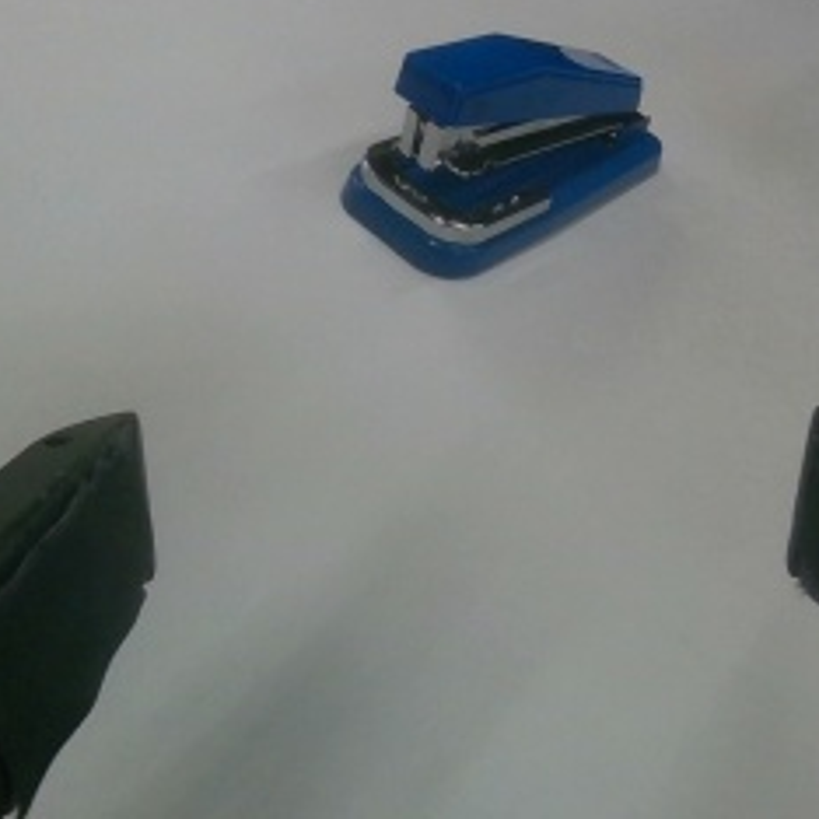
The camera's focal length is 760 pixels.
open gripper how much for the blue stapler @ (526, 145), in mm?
~69 millimetres
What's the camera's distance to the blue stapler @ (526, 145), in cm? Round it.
~25 centimetres
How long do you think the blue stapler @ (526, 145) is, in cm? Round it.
~11 centimetres
